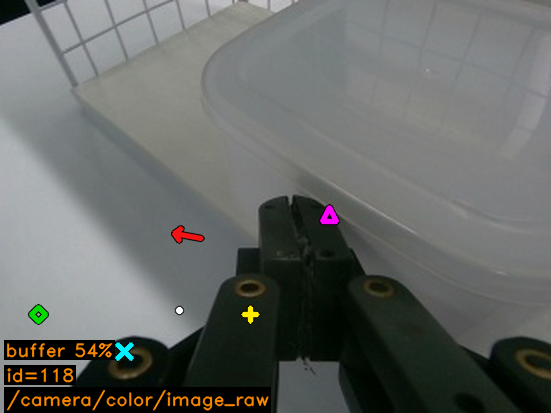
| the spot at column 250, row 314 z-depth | 6.5 cm |
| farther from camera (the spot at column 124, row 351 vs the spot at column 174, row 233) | The spot at column 174, row 233 |
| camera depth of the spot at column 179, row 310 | 15.3 cm |
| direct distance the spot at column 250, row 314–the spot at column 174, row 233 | 12.0 cm |
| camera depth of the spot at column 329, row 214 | 9.5 cm |
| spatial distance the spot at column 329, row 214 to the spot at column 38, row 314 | 13.7 cm |
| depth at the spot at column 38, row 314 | 15.4 cm |
